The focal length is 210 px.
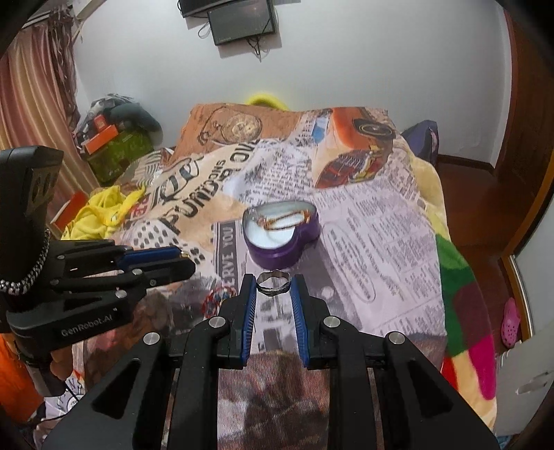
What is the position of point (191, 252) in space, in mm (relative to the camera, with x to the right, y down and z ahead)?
(-105, 31, 273)

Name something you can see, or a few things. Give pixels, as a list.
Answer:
- wide silver ring (273, 286)

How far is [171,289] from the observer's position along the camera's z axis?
0.217m

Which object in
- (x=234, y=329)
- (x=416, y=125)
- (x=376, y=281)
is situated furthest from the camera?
(x=416, y=125)

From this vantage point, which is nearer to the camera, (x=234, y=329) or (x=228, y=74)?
(x=234, y=329)

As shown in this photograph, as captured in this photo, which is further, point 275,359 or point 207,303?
point 207,303

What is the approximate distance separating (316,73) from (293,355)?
1452 mm

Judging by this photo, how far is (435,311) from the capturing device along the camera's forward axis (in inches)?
6.32

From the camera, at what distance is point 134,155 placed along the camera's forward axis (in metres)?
1.389

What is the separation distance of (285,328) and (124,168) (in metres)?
1.410

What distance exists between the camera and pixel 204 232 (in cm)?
31.3

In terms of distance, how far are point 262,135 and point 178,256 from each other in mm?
528

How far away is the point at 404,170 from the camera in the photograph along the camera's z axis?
37.6 cm

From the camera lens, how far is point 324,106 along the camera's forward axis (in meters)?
1.232

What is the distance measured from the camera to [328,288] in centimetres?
20.8

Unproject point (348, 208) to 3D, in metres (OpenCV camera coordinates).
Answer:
(0.114, -0.030, 0.297)

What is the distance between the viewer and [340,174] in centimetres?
37.3

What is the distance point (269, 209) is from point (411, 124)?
1.513 m
